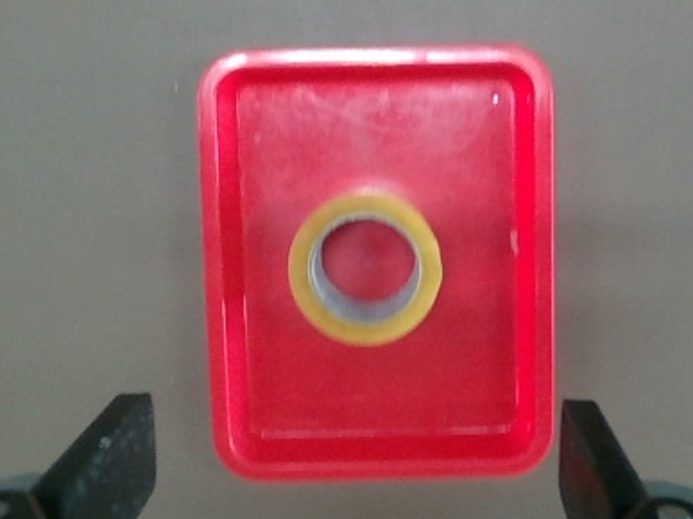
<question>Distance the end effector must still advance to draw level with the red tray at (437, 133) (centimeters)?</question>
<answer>39.2 cm</answer>
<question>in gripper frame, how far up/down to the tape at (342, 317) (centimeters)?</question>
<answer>down: 9.5 cm</answer>
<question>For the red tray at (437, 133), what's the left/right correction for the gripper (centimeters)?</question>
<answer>right: 3.7 cm</answer>
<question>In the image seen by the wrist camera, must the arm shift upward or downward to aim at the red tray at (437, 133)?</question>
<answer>up</answer>
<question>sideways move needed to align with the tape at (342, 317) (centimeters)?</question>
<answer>left: 3.5 cm</answer>
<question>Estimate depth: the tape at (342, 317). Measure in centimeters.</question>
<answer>51.6 cm</answer>
